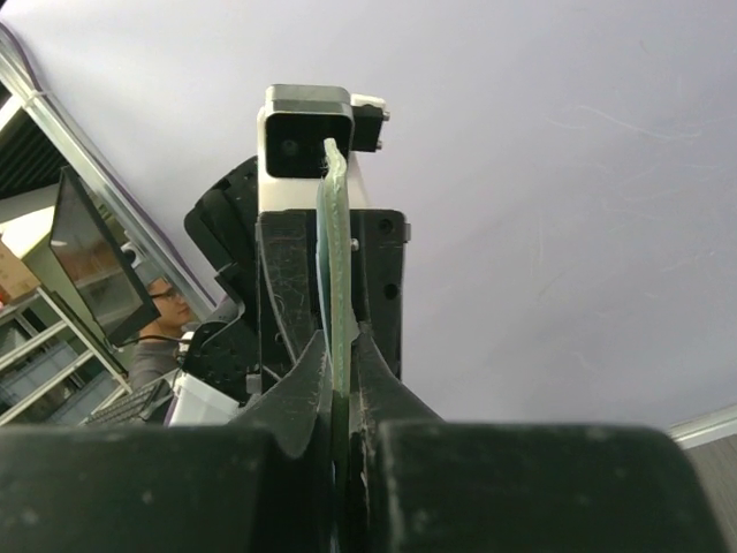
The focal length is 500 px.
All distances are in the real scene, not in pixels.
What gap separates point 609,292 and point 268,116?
542mm

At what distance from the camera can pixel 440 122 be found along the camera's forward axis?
0.589 m

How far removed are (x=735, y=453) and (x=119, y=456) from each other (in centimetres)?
68.9

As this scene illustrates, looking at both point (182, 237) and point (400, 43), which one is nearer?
point (400, 43)

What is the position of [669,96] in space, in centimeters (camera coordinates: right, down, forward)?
(31.6, -19.0, 53.3)

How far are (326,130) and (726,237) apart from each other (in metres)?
0.550

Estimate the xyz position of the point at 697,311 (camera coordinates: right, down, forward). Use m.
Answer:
(0.403, 0.043, 0.620)

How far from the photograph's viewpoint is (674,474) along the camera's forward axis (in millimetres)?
33

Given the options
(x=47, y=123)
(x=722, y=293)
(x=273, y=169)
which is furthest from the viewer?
(x=47, y=123)

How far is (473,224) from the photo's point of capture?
2.070ft

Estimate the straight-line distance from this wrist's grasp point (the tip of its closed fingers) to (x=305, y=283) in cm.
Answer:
7.5

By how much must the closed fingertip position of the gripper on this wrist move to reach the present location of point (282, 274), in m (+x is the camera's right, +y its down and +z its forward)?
(-0.030, -0.021, 0.070)

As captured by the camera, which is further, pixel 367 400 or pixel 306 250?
pixel 306 250

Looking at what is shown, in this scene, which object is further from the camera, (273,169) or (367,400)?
(273,169)

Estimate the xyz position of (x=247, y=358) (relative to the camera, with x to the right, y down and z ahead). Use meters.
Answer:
(-0.084, 0.057, 0.342)

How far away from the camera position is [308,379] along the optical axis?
0.102 meters

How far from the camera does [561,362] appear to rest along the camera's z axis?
68.4 cm

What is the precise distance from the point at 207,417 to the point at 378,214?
0.214 meters

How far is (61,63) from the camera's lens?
25.39 inches

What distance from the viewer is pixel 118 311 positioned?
2.227 feet

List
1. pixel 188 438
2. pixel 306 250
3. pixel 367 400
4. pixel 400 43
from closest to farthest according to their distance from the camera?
1. pixel 188 438
2. pixel 367 400
3. pixel 306 250
4. pixel 400 43

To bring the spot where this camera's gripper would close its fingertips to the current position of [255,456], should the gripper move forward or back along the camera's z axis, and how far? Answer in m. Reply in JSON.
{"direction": "back", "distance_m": 0.109}

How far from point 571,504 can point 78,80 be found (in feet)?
2.583

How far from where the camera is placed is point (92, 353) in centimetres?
391.1

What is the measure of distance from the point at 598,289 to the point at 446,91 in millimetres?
308

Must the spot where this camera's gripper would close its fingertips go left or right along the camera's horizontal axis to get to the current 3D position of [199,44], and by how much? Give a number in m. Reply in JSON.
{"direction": "left", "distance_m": 0.198}

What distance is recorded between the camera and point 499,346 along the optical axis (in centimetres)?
69.3
